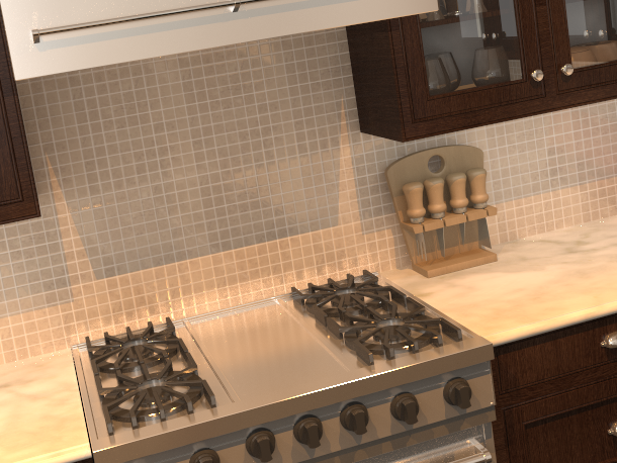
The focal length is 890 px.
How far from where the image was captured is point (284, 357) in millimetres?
2188

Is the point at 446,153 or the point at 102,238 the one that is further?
the point at 446,153

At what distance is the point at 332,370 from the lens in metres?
2.08

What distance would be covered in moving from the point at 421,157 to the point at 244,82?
1.85 feet

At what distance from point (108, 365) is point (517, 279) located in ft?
3.64

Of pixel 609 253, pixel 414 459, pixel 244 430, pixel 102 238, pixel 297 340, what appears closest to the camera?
pixel 244 430

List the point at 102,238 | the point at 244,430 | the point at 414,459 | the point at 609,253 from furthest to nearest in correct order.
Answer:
the point at 609,253, the point at 102,238, the point at 414,459, the point at 244,430

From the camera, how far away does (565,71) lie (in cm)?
242

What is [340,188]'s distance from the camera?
262 centimetres

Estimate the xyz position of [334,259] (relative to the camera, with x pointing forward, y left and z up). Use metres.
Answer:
(2.66, -0.07, -0.08)

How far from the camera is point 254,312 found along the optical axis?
2.52 m

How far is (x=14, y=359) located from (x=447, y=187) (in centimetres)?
131

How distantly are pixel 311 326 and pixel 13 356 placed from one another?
806 millimetres

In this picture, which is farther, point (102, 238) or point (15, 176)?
point (102, 238)

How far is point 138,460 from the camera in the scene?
189 cm

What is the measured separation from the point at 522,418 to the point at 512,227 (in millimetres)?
759

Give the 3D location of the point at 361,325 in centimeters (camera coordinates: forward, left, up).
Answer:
(228, -13, -23)

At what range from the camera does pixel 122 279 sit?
8.11 feet

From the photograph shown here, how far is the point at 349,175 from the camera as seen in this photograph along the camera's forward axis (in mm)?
2625

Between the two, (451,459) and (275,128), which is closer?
(451,459)

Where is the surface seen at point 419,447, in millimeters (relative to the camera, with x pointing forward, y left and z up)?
(2137, -252, -491)

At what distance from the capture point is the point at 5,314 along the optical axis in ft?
7.83

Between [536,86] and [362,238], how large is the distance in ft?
2.18
